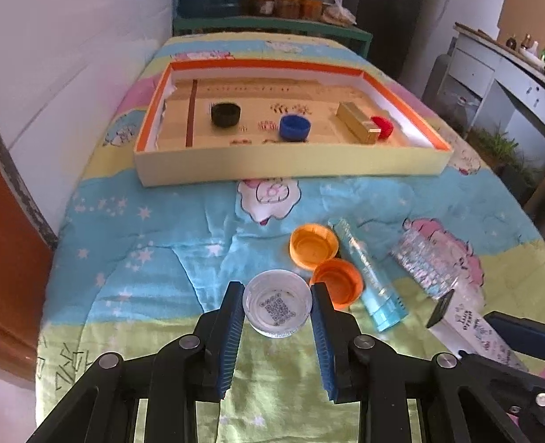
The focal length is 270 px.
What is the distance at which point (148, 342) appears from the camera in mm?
126

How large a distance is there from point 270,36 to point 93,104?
576mm

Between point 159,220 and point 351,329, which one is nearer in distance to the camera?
point 351,329

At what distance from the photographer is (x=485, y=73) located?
0.90 m

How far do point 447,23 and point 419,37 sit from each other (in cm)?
32.5

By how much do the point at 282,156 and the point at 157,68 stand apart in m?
0.35

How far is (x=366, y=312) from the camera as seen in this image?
0.499 ft

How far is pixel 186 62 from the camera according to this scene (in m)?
0.32

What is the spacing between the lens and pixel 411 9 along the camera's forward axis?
58.73 inches

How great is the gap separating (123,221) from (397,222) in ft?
0.69

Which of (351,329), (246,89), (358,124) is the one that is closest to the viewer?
(351,329)

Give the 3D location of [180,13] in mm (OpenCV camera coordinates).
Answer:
(-358, -787, 774)

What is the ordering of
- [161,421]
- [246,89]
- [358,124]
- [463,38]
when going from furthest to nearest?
[463,38], [246,89], [358,124], [161,421]

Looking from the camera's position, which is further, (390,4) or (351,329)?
(390,4)

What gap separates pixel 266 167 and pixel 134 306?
138mm

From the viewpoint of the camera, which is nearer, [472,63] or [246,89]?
[246,89]

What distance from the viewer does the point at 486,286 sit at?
0.17 m

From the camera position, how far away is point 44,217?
5.82 inches

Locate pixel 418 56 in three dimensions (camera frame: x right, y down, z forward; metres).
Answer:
(1.266, -1.436, 1.812)

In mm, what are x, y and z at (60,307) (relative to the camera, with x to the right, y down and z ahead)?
(-133, 54, 127)

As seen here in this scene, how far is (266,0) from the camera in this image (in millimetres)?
816

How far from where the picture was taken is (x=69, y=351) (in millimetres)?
111

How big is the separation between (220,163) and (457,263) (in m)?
0.20
